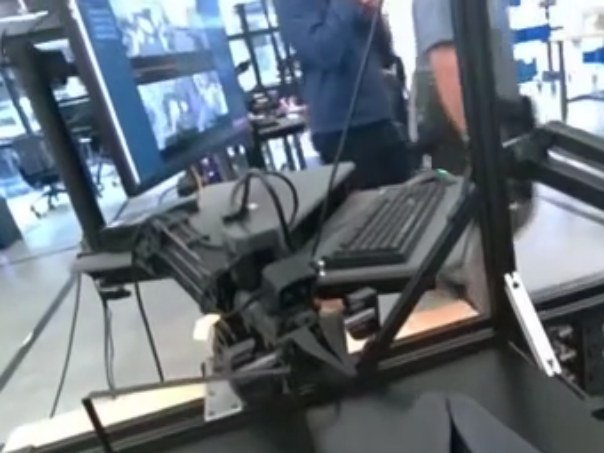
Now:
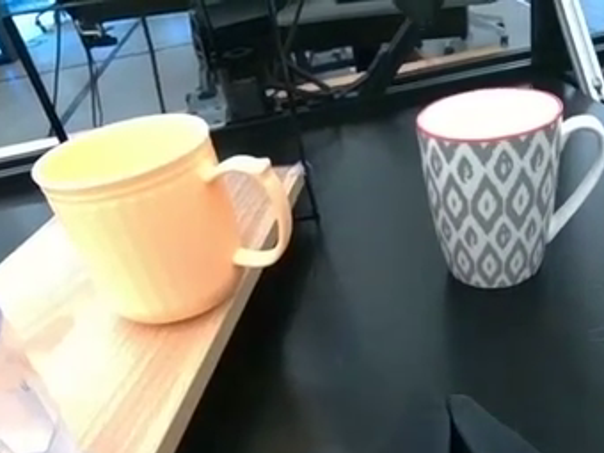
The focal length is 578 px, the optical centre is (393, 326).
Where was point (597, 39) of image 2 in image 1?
[543, 306]
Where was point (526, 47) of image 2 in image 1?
[487, 314]
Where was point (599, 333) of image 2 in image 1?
out of view
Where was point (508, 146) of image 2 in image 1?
out of view
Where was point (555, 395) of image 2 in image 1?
out of view
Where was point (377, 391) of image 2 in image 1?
out of view
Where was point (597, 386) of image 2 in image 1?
out of view
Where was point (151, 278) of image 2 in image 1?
out of view
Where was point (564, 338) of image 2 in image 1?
out of view
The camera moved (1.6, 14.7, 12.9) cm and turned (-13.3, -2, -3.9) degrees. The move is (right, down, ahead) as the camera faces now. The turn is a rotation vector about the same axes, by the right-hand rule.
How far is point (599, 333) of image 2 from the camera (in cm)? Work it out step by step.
Match in image 1: out of view, so can't triangulate
Depth by eye ≈ 33.0 cm
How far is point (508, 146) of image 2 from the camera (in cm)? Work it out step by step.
Match in image 1: out of view, so can't triangulate
Depth by eye ≈ 30.8 cm
